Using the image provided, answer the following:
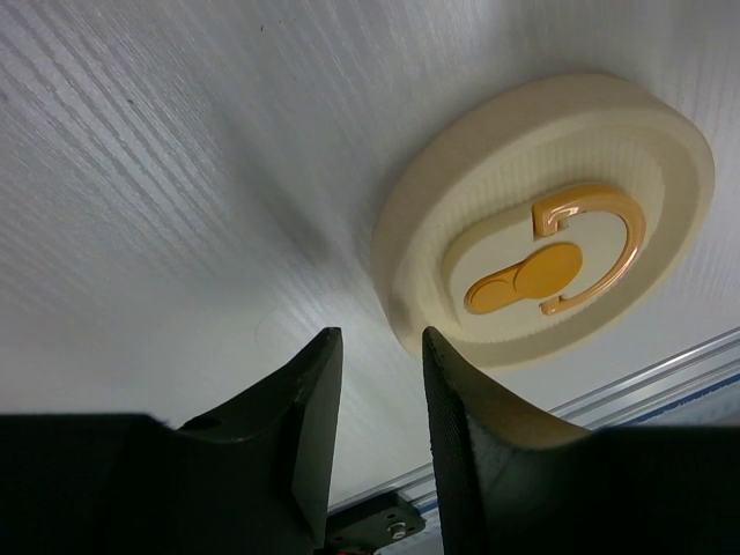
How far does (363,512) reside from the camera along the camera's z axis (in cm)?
30.1

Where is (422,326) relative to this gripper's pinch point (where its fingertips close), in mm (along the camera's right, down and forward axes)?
(15, -2, 10)

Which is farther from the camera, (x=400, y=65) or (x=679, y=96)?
(x=679, y=96)

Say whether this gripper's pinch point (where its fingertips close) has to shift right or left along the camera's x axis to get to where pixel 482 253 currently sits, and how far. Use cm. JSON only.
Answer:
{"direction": "right", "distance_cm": 3.2}

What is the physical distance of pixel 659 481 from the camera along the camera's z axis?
30 millimetres

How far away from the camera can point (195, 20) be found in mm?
93

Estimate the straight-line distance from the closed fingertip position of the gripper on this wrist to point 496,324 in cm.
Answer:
5.0

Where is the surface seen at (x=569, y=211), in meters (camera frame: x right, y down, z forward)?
(0.059, -0.020, 0.137)

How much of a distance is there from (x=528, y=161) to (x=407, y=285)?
5.1 cm

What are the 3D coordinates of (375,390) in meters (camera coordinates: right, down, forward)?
(0.000, 0.052, 0.208)

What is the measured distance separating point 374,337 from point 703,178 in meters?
0.125

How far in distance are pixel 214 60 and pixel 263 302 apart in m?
0.078

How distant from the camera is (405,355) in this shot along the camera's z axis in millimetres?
195

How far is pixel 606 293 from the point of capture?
0.182 meters

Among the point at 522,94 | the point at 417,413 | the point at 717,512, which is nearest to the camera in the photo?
the point at 717,512

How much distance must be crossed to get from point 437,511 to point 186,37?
111mm

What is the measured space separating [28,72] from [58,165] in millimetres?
21

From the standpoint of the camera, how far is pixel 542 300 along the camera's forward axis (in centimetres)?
16.6

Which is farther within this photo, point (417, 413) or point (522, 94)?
point (417, 413)

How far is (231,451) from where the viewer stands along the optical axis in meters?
0.043

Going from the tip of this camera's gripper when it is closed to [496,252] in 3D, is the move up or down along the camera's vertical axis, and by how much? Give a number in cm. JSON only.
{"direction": "up", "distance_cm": 2.7}

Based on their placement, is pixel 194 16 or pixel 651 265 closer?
pixel 194 16

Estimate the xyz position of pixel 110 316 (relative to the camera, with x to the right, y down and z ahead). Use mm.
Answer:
(-83, 12, 141)

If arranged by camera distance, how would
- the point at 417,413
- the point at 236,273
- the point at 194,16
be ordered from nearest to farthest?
the point at 194,16 → the point at 236,273 → the point at 417,413

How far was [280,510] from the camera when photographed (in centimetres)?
6.2

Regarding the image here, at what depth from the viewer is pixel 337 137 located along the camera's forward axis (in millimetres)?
119

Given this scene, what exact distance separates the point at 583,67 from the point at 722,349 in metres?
0.245
